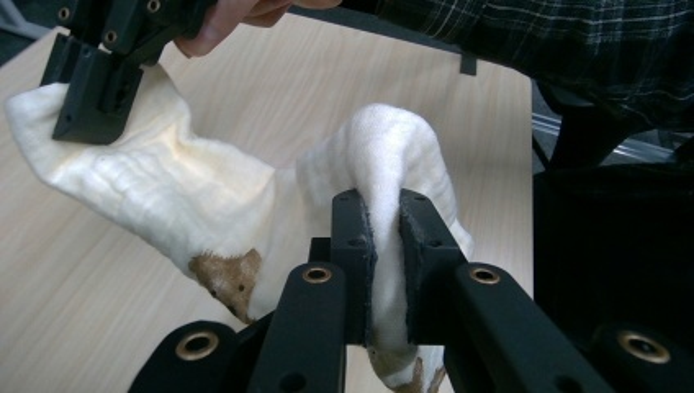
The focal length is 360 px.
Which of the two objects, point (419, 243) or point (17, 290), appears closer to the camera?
point (419, 243)

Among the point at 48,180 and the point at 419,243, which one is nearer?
the point at 419,243

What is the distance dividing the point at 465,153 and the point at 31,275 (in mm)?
411

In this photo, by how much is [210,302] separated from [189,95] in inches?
9.58

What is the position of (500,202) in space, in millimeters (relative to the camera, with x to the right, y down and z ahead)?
(155, 5, 359)

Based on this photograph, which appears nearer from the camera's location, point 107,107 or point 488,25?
point 107,107

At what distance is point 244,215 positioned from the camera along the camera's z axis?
0.152 metres

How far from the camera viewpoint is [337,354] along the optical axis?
5.2 cm

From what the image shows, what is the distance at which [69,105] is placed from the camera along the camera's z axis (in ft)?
0.467

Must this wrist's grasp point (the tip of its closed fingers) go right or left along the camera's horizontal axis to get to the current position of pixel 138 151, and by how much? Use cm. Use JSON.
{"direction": "left", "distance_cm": 10.7}

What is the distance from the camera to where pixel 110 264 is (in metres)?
0.289

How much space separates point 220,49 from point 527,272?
436mm

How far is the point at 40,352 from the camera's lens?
250 mm

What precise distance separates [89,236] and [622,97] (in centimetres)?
44.2

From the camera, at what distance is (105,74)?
14.6cm

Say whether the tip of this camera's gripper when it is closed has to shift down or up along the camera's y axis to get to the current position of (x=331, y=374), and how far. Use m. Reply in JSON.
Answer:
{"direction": "down", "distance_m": 0.017}

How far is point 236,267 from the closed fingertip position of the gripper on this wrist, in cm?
5.8

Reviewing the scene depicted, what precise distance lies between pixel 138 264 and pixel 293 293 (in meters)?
0.281

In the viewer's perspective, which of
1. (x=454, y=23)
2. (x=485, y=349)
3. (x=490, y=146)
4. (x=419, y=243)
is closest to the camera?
(x=485, y=349)

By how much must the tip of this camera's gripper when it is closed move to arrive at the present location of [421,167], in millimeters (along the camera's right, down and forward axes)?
(14, -17, 2)

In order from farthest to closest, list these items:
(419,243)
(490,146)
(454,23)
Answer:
(490,146) > (454,23) > (419,243)

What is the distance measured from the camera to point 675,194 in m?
0.355

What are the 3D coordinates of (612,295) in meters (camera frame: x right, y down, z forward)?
(0.264, 0.098, 0.350)

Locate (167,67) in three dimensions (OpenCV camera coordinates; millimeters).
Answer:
(-217, -156, 427)

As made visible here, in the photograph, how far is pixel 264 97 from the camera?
0.410 meters

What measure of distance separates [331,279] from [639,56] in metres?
0.289

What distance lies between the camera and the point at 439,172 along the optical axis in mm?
117
